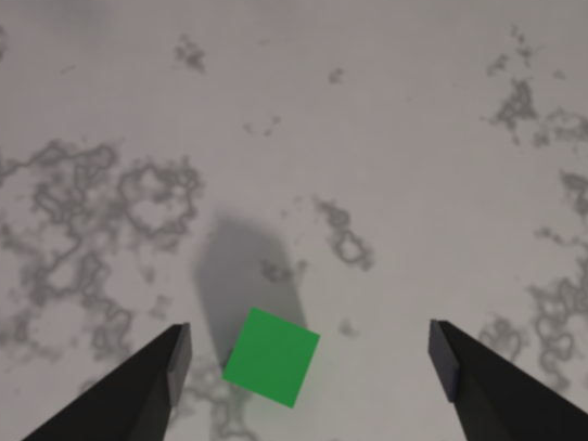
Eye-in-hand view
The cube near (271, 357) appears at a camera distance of 0.213 metres.
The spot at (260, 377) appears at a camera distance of 0.211 metres.
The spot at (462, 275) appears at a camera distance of 0.261 metres.
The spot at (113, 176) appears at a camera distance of 0.257 metres.
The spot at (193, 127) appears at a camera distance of 0.268 metres.
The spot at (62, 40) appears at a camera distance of 0.274 metres.
